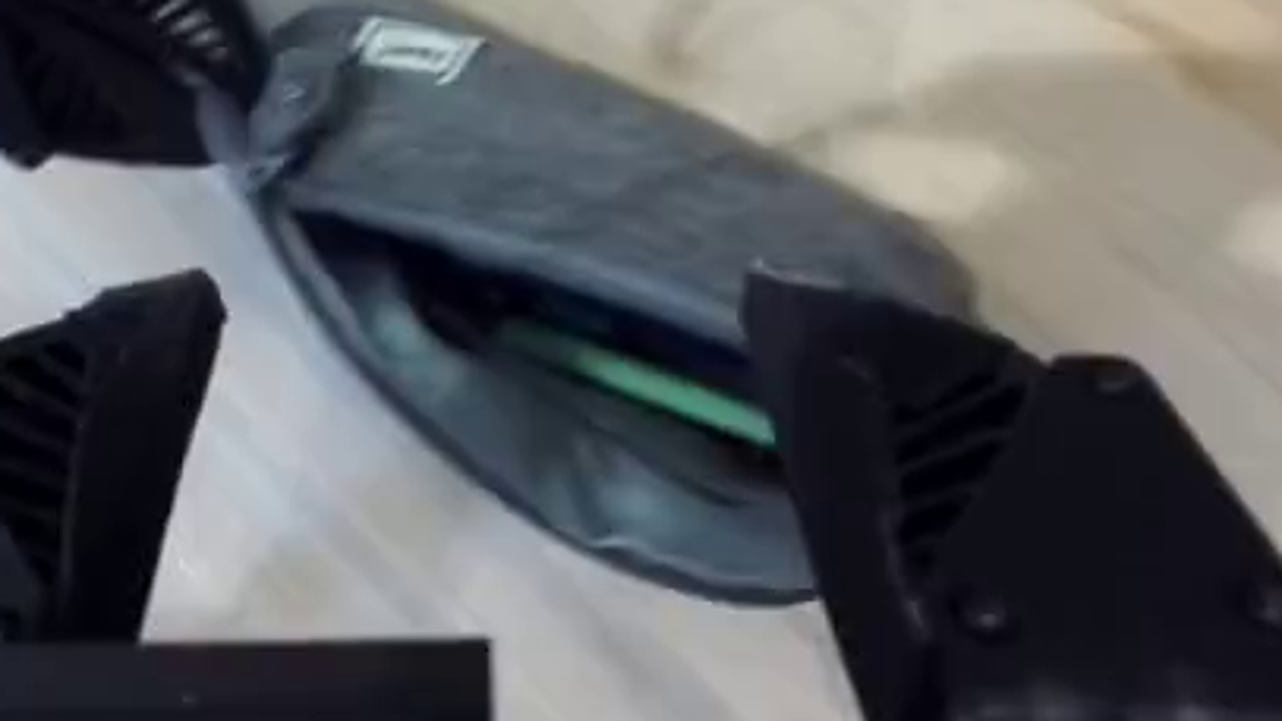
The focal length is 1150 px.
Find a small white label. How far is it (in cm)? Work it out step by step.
Location: (401, 45)
Edge pixels: (358, 38), (469, 62)
Size in pixels = √((469 − 358)² + (62 − 38)²) = 114 px
True size ≈ 3.4 cm
Depth = focal length × true size / size in pixels = 1150 × 3.4 / 114 = 34.3 cm
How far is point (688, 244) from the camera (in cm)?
28.5
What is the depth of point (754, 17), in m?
0.342
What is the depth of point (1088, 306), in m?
0.318
